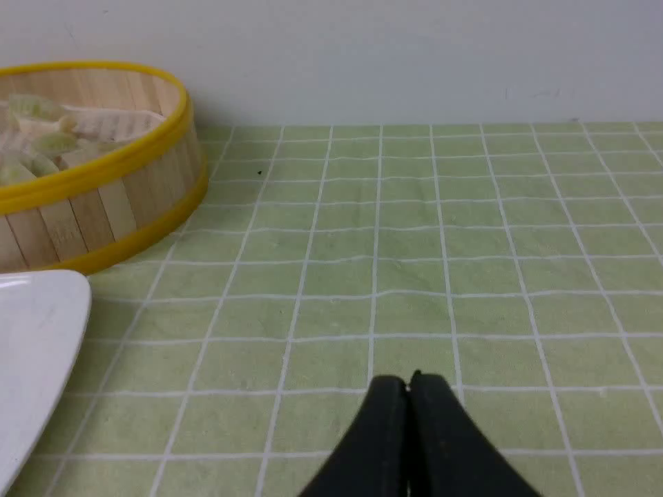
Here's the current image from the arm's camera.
When the point at column 575, row 279 and the point at column 517, row 105 are compared by camera distance, the farther is the point at column 517, row 105.
Measured from the camera, the steamer basket at column 70, row 221 is 41 cm away.
The actual distance between the point at column 476, row 92 and the steamer basket at column 70, row 221 is close to 36 cm.
Of the point at column 188, row 166 and the point at column 436, row 266, nearest the camera position is the point at column 436, row 266.
The 3D distance between the point at column 436, row 266 and the point at column 586, row 289 comes to 9 cm.
Comparing how far the point at column 586, row 289 and the point at column 476, row 92 are from the camera, the nearer is the point at column 586, row 289.
